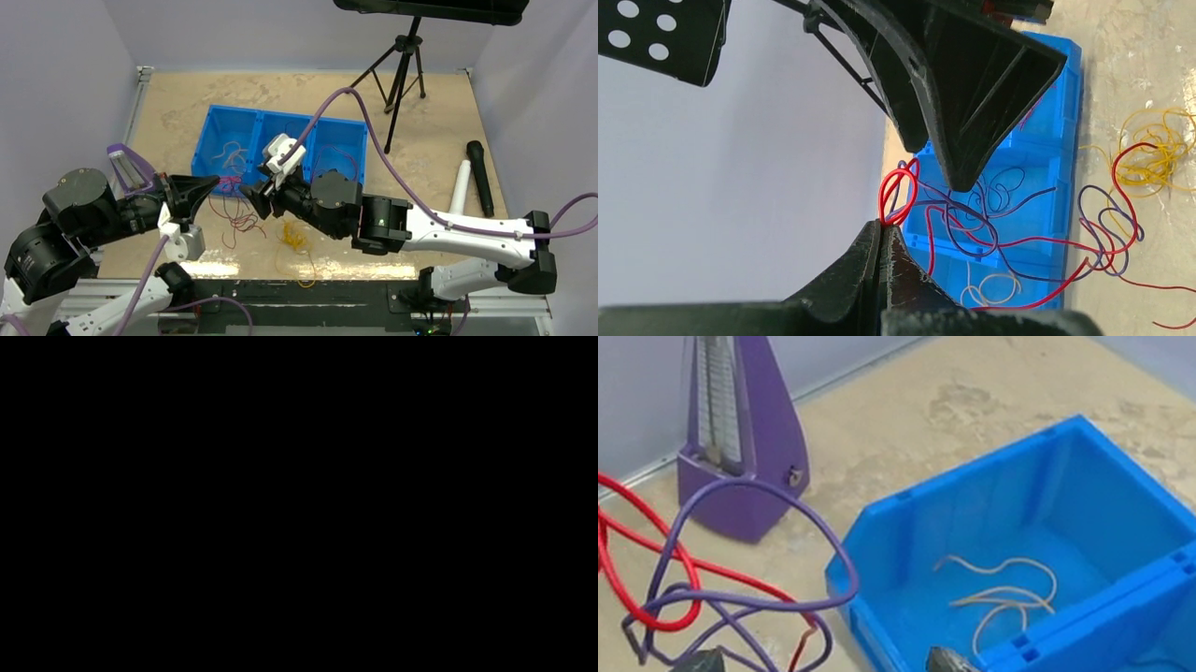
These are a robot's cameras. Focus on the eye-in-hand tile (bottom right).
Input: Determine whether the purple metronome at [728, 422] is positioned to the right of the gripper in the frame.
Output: No.
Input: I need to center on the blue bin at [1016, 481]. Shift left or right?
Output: Right.
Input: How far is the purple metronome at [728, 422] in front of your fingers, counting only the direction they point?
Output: 0.361 metres.
